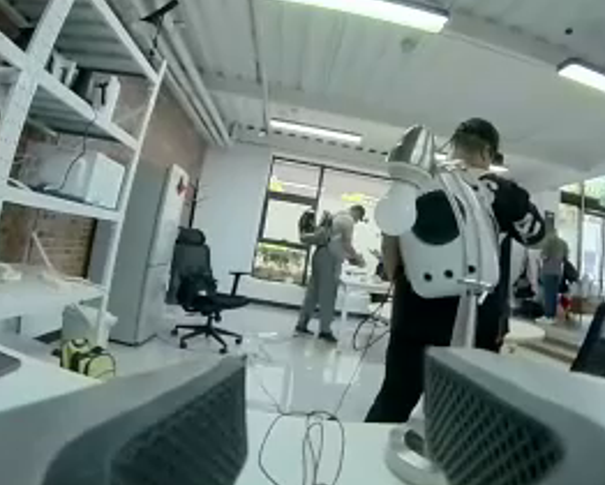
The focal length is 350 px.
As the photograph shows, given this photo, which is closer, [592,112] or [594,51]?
[594,51]

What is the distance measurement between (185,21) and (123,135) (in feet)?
6.632

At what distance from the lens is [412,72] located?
127.71 inches

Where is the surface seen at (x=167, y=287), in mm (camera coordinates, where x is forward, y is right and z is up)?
(3531, -1368, -474)

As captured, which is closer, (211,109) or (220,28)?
(220,28)

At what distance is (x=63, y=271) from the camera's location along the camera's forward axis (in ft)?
8.305

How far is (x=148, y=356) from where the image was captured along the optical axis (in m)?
2.718

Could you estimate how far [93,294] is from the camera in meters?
1.807

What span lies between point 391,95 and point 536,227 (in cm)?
319.4

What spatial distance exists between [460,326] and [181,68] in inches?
145.20

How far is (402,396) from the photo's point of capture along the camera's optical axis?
141.5 centimetres

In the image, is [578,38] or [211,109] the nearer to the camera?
[578,38]

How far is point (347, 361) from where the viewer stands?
3638 millimetres

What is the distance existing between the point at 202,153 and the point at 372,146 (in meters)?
2.580

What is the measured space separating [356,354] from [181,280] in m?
2.054

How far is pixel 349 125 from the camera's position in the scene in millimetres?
4592

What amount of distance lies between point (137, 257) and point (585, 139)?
5.459m

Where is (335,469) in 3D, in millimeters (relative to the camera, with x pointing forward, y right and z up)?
(399, 35, -279)

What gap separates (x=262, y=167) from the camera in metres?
5.124

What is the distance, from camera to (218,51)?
3.535m

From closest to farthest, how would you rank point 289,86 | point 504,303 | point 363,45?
point 504,303 → point 363,45 → point 289,86

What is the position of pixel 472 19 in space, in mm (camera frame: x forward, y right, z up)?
(2165, 1300, 1713)

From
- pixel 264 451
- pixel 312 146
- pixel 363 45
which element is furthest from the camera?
pixel 312 146
